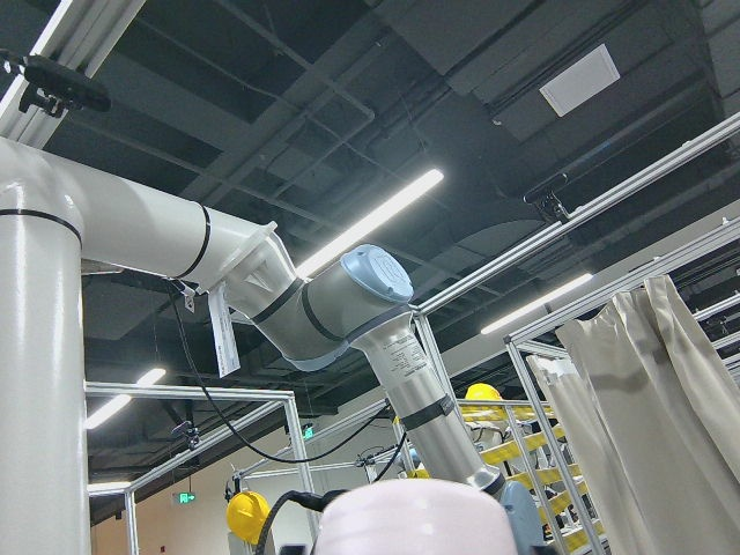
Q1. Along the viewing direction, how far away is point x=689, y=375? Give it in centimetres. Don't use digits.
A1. One hundred sixty-five centimetres

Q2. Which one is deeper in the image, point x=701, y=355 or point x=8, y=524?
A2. Point x=701, y=355

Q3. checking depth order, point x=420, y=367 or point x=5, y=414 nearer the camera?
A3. Point x=5, y=414

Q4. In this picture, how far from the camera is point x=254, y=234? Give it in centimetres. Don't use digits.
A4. Eighty-five centimetres

